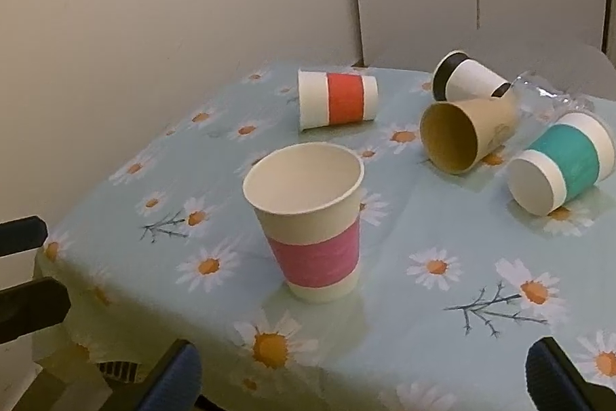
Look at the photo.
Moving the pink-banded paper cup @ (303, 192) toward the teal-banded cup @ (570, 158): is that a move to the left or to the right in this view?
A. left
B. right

B

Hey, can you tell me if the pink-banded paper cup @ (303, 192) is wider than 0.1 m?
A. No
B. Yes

A

